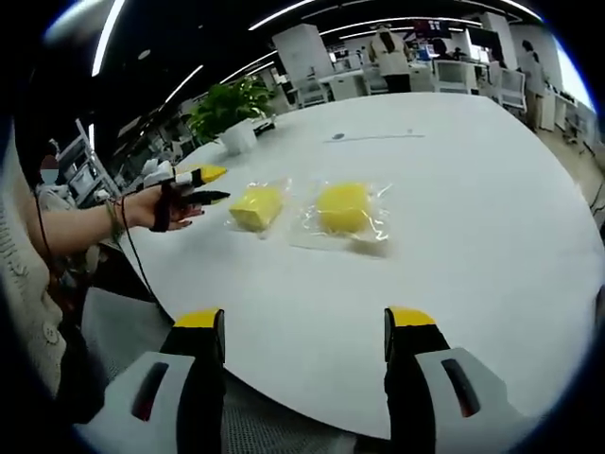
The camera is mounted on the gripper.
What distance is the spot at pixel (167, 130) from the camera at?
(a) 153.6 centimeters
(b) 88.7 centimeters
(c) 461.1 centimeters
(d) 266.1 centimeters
c
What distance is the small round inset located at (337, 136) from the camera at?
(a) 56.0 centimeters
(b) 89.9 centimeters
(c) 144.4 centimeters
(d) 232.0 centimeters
a
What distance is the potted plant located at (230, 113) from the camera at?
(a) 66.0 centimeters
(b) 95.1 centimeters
a
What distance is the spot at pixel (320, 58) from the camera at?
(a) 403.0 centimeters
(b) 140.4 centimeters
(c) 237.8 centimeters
a
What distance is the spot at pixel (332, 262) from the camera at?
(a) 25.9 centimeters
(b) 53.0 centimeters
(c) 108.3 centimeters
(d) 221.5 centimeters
a
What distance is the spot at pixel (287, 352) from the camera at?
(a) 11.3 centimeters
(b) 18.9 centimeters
b
